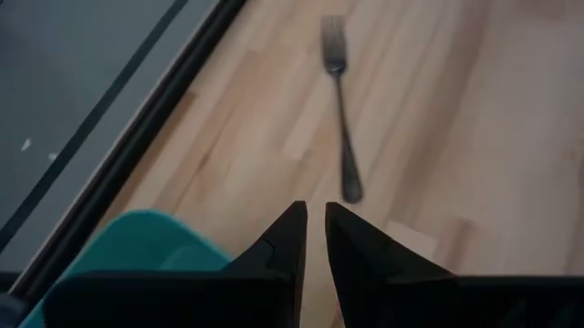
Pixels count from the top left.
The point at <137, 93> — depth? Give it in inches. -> I'd estimate 55.5 in.
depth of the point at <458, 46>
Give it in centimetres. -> 31.1 cm.
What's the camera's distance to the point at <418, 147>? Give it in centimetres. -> The point at <418, 147> sits about 27.8 cm away.
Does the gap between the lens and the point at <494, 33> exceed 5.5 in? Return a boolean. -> True
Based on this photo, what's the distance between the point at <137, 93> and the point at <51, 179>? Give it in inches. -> They're about 21.2 in apart.
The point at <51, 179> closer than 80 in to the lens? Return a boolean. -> True
